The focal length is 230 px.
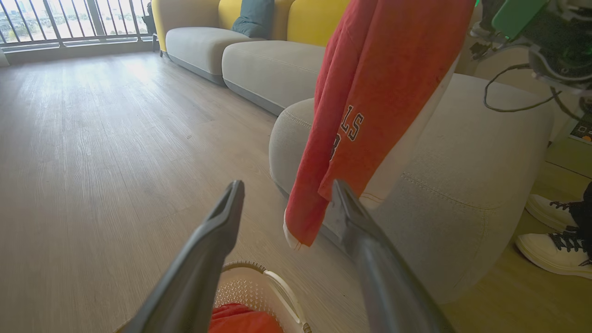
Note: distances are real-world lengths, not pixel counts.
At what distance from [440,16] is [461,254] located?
363mm

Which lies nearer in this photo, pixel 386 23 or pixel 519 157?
pixel 386 23

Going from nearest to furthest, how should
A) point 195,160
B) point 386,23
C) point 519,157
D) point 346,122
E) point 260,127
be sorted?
point 386,23
point 346,122
point 519,157
point 195,160
point 260,127

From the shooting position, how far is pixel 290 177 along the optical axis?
2.117 ft

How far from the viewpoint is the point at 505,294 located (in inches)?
22.75

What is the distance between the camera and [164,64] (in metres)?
2.21

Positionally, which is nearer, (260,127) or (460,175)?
(460,175)

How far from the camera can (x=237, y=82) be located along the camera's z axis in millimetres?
1475

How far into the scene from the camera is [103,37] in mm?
2535

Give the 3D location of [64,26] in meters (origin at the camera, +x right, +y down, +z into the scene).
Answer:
(-2.455, -1.425, 2.281)

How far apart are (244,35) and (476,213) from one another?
1866 millimetres

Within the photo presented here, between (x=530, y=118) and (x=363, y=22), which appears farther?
(x=530, y=118)

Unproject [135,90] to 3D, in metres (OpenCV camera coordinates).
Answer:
(-1.119, -0.483, 1.578)

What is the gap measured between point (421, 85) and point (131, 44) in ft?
11.11

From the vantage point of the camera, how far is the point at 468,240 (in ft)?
1.16

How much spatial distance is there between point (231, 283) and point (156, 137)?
0.91 m

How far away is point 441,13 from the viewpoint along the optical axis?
17.4 cm

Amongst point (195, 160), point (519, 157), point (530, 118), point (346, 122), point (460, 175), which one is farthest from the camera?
point (195, 160)

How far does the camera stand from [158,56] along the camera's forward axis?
98.36 inches

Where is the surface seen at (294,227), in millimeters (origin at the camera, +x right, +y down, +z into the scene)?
(1, 93, 313)

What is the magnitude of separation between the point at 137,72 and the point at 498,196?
2.49 metres

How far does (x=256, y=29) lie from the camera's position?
1759 millimetres

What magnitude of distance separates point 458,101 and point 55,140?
5.337 ft
